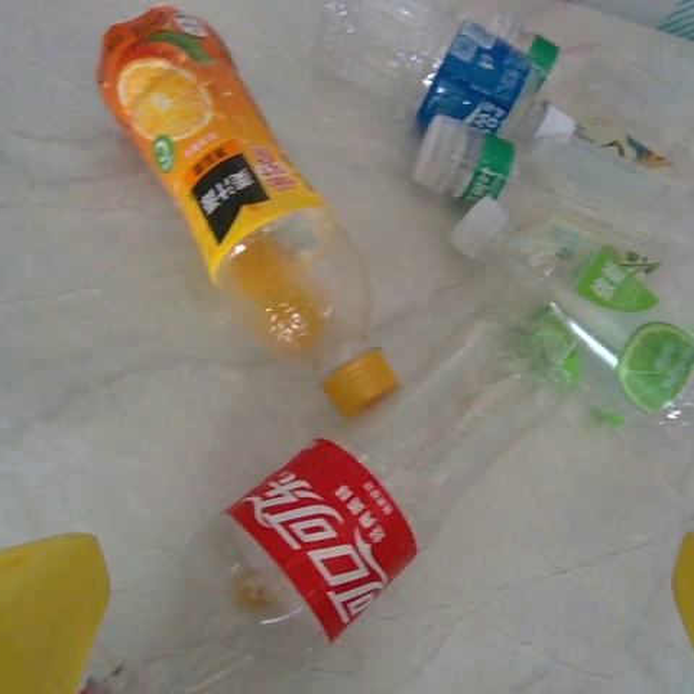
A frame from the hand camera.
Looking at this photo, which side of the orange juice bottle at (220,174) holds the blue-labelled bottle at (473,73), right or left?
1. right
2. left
1
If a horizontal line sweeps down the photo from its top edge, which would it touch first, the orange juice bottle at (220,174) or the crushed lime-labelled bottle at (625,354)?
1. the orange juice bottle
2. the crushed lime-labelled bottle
1
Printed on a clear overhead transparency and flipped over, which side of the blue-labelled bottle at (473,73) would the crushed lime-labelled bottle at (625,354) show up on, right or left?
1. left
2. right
1
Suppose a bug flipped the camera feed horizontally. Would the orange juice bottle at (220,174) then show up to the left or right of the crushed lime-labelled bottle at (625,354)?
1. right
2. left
1
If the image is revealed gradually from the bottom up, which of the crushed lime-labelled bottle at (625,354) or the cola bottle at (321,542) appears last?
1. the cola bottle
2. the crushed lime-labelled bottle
2
